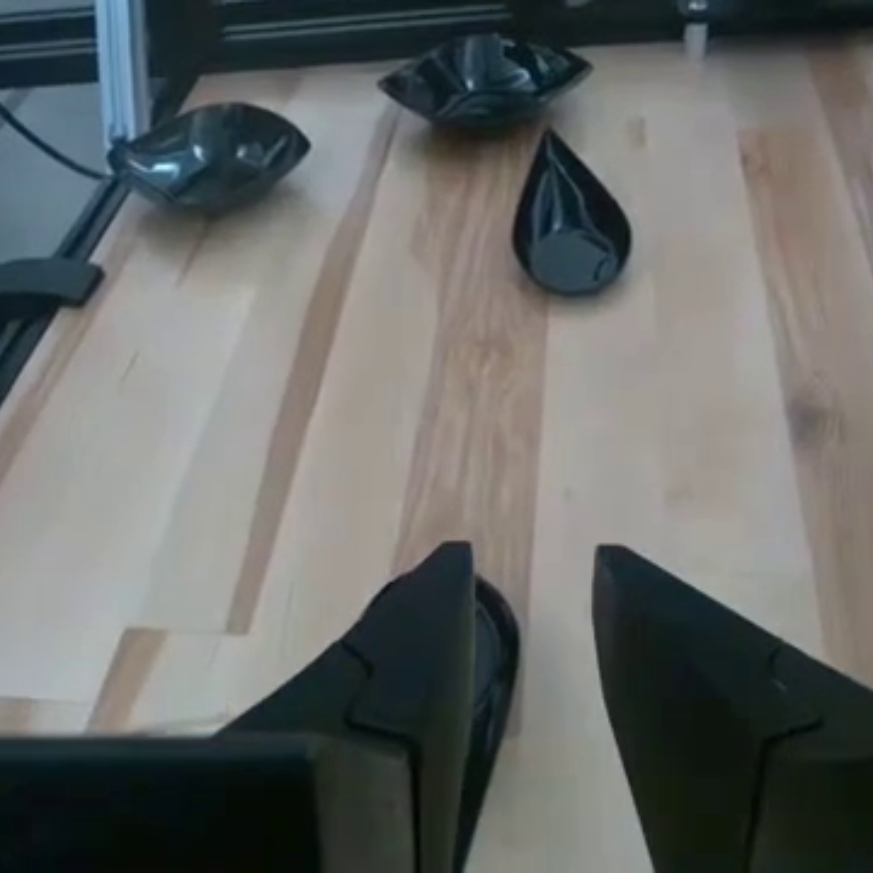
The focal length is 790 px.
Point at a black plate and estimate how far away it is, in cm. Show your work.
Pixel: (483, 83)
Edges: (379, 82), (575, 82)
Span in pixels = 575 - 379 = 196 px
Actual span: about 10.5 cm
Depth = focal length * actual span / span in pixels = 790 * 10.5 / 196 = 42.3 cm
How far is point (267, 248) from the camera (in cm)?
38.4
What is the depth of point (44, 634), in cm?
26.5
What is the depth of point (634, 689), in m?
0.09
